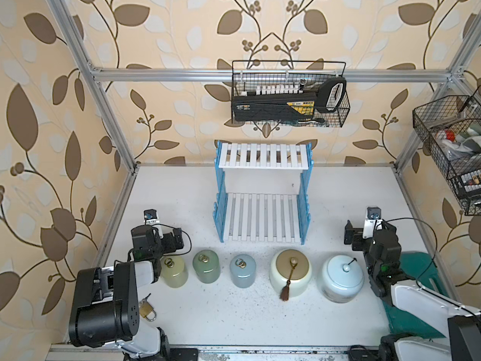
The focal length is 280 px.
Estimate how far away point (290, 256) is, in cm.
85.0
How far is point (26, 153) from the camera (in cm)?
69.6
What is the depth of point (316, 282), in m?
0.90
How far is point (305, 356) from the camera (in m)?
0.77
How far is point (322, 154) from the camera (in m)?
1.22
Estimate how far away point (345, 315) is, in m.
0.84
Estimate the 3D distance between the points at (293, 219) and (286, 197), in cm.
10.9
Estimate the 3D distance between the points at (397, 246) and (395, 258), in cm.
3.3
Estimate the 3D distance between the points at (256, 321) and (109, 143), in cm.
86.7
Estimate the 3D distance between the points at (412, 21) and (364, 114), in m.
0.32
